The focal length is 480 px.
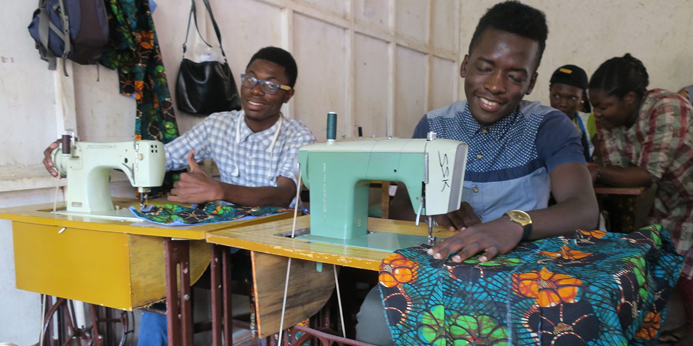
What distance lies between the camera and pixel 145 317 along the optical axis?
6.96 feet

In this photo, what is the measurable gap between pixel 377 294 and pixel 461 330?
471mm

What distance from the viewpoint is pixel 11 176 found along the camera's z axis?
2094mm

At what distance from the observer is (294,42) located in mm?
3621

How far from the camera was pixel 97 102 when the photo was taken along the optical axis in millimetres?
2436

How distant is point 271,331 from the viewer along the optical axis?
1.46 m

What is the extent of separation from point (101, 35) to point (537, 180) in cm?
189

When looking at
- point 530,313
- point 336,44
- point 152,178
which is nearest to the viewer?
point 530,313

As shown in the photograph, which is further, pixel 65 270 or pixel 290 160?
pixel 290 160

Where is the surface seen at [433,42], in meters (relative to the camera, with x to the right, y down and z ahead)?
(1.00, -1.51, 5.59)

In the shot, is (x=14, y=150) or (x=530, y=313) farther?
(x=14, y=150)

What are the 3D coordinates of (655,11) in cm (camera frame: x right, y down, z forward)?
(315, -165, 493)

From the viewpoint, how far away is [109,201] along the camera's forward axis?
1.98m

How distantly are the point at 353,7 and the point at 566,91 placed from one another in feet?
6.18

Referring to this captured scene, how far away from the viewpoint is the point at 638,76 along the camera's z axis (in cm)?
263

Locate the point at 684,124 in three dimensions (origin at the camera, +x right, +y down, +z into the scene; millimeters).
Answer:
(1733, -251, 2488)

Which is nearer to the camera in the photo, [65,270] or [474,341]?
[474,341]

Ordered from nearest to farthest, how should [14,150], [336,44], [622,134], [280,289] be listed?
[280,289] → [14,150] → [622,134] → [336,44]

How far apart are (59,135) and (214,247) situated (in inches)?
46.4

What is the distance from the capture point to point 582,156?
1.57m

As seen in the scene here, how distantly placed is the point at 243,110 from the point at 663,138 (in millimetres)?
2157

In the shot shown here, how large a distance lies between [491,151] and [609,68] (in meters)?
1.44

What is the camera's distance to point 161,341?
2.12 m
